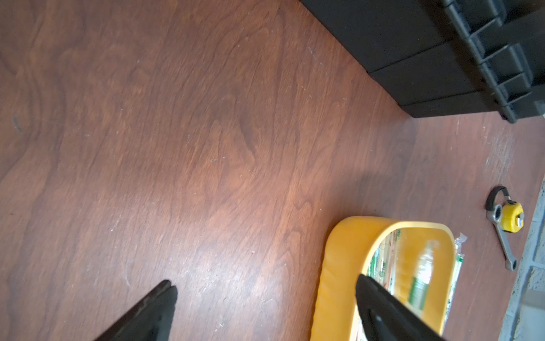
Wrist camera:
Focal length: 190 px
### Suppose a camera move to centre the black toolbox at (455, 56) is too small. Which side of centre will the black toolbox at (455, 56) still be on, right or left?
right

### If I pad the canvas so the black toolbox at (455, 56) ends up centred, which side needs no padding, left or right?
left

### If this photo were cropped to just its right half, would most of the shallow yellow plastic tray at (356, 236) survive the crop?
yes

